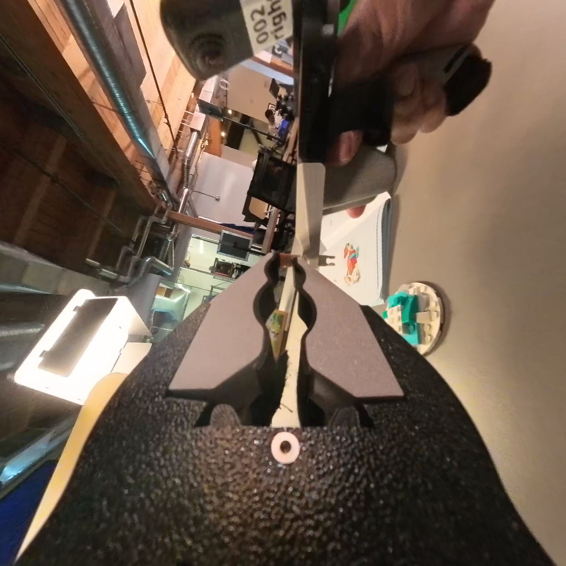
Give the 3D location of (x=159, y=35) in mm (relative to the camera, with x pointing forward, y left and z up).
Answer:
(4238, 2207, 4411)

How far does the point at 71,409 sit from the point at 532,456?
5.773 meters

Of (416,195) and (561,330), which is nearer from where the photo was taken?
(561,330)

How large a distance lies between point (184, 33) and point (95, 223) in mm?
4634

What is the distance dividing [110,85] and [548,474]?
3.860m

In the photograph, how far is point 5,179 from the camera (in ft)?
8.012

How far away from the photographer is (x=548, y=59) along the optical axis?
5.79 inches

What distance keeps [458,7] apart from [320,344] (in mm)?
177

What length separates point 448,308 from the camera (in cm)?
17.0

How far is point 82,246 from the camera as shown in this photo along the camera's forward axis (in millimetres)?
3584

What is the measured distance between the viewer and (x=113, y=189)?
3829 millimetres

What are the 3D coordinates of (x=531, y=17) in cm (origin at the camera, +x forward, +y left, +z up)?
(16.5, -17.2, 18.4)

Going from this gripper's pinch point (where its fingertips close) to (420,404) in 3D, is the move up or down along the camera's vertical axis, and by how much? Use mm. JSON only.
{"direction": "down", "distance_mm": 47}

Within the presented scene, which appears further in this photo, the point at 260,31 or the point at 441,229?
the point at 441,229

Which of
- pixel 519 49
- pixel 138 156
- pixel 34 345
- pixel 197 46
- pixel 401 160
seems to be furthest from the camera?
pixel 138 156

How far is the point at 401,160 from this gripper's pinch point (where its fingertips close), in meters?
0.228

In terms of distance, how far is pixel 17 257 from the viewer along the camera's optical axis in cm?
216.1

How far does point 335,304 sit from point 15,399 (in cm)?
467.4

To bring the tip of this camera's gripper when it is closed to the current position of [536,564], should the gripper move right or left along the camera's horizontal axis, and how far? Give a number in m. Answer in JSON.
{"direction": "right", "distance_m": 0.042}

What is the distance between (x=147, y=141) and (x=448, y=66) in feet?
14.191

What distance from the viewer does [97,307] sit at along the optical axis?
52.3cm

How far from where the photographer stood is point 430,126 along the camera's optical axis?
0.491 feet

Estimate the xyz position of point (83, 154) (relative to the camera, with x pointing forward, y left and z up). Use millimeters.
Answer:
(3286, 2763, 1776)

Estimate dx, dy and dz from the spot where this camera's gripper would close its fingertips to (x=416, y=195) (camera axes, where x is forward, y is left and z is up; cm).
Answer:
(8.4, -13.3, 7.2)

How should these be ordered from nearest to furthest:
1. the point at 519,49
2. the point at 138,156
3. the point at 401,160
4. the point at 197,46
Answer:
the point at 197,46 → the point at 519,49 → the point at 401,160 → the point at 138,156

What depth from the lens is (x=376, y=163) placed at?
0.460ft
